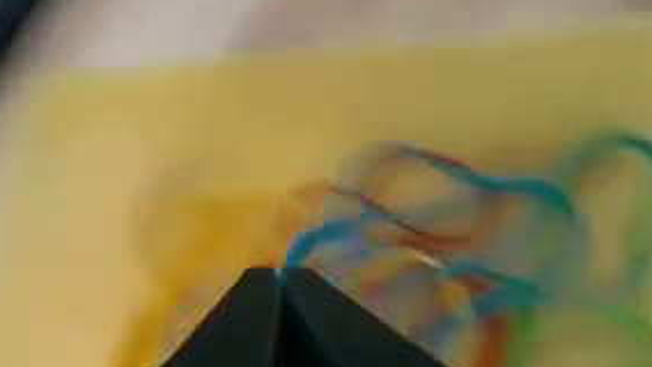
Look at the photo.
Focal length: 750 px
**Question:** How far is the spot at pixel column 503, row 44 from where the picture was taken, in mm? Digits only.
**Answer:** 230

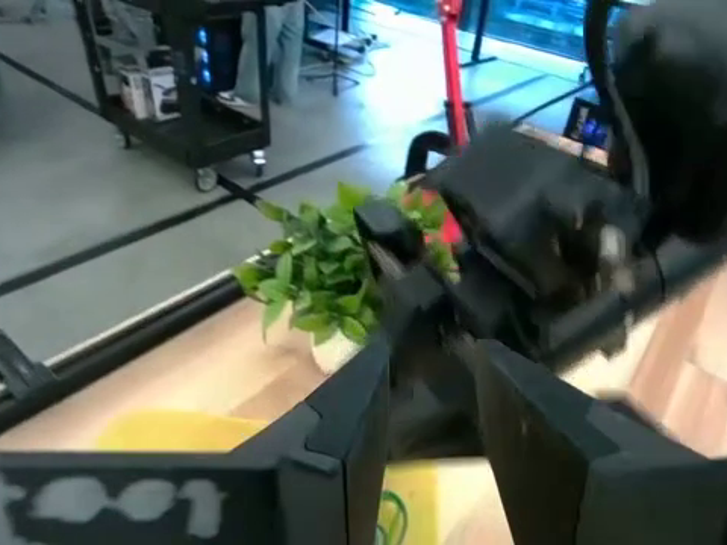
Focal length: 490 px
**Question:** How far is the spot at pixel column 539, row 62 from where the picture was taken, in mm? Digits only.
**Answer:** 4451

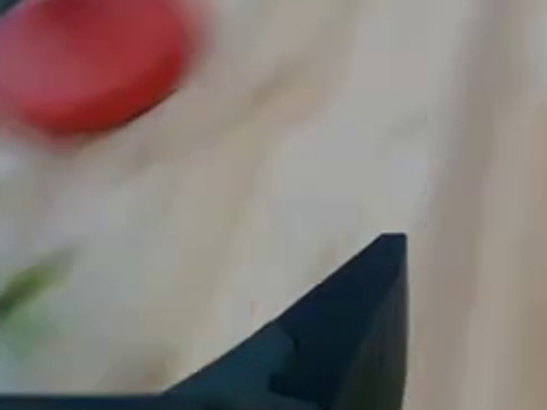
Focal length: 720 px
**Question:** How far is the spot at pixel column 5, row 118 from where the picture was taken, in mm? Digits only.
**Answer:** 482

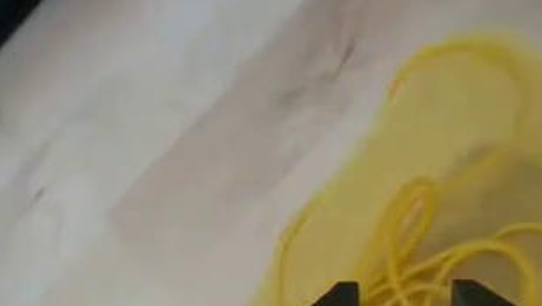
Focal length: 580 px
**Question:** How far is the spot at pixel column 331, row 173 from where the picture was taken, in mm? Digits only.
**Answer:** 207

